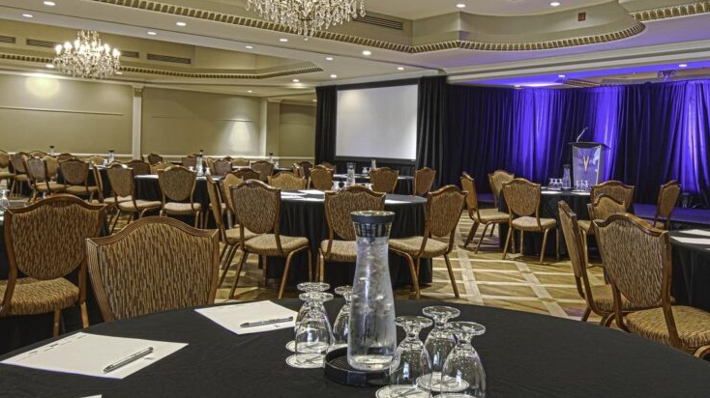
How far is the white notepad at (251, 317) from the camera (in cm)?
177.3
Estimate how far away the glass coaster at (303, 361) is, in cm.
137.2
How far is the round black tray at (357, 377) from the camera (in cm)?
123.4
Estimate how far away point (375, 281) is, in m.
1.20
